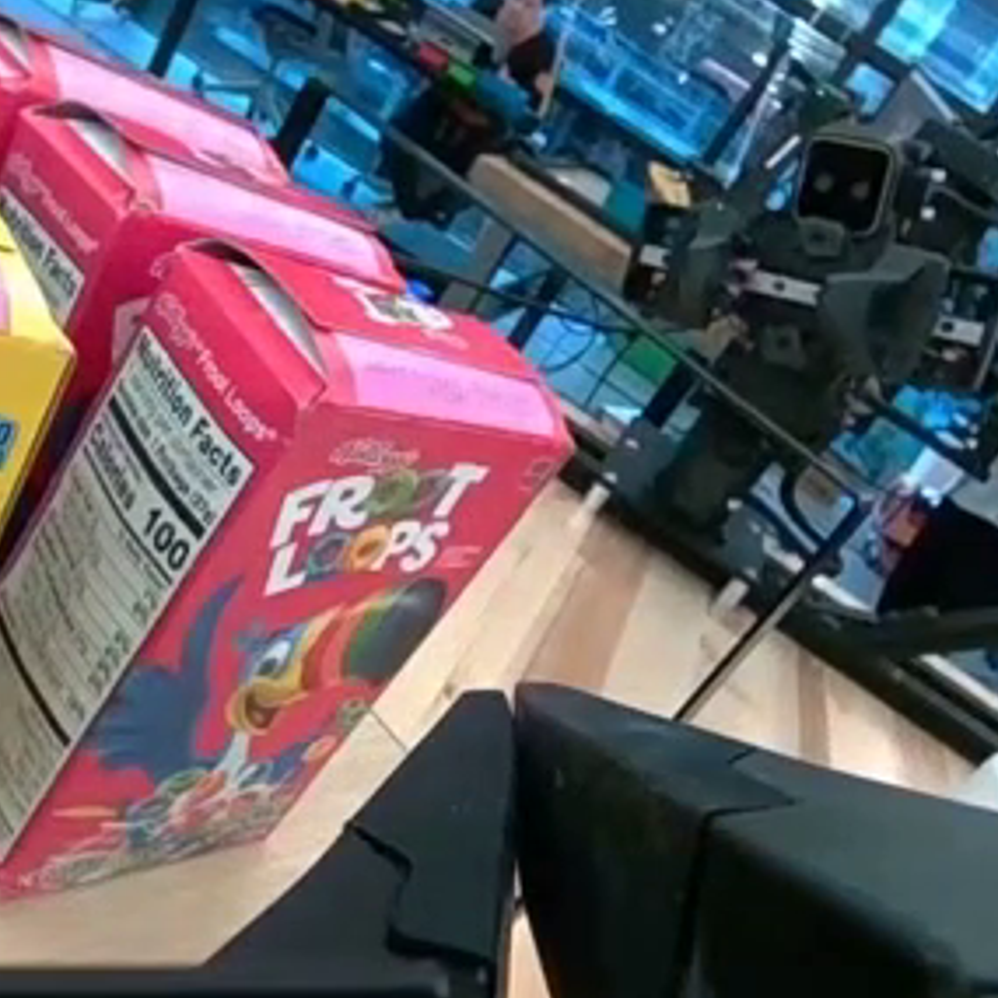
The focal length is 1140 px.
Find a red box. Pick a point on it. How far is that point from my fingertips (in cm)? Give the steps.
Where the fingertips would meet: pixel (508, 742), depth ≈ 11.0 cm
Red box: pixel (316, 449), depth ≈ 17.0 cm
Ahead = object depth - fingertip depth = 17.0 - 11.0 = 6.0 cm
Right of the fingertips ≈ -2.3 cm
Down from the fingertips ≈ -3.3 cm
Straight-line distance = √(ahead² + right² + down²) = √(6.0² + (-2.3)² + (-3.3)²) = 7.2 cm
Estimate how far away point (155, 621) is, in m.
0.18
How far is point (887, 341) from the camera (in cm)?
52.6
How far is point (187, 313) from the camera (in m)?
0.17
